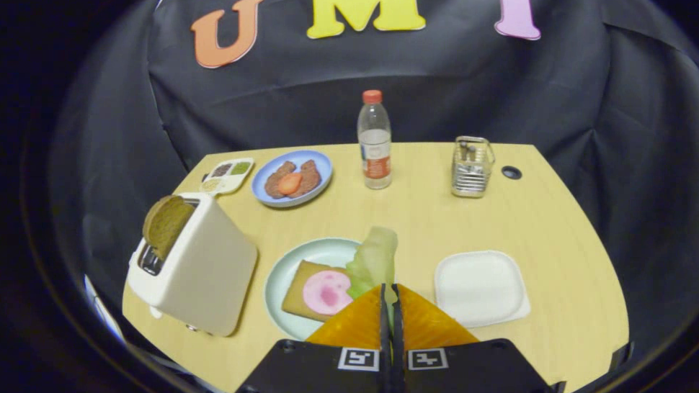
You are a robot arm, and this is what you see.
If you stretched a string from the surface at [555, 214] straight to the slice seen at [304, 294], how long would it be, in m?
I get 0.526m.
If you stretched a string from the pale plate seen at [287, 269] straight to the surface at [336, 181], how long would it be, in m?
I get 0.276m.
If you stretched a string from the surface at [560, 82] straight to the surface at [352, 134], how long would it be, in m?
I get 0.801m.
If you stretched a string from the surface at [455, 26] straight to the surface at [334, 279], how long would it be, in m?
I get 0.780m.
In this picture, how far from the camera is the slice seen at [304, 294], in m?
About 0.315m from the camera.
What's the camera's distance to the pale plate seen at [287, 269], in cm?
Estimated at 36.4cm.
